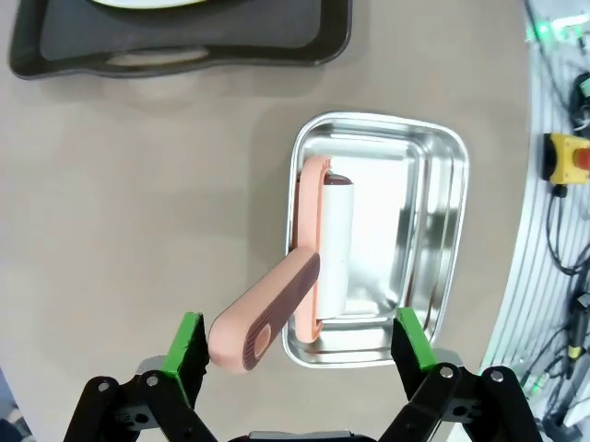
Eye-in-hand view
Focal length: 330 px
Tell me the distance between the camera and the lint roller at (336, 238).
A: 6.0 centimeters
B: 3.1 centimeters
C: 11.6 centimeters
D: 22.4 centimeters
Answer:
D
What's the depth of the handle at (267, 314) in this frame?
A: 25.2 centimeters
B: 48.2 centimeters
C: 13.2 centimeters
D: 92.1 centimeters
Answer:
C
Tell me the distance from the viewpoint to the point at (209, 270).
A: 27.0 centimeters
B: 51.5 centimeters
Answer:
A
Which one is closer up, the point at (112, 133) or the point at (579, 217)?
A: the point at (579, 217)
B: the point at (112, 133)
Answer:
B
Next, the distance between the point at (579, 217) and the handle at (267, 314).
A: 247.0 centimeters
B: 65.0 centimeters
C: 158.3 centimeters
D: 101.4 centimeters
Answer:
B
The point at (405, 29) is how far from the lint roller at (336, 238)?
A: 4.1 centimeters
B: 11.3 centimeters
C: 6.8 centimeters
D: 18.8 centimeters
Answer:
D
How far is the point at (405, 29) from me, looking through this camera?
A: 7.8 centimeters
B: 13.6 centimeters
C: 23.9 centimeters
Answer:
C
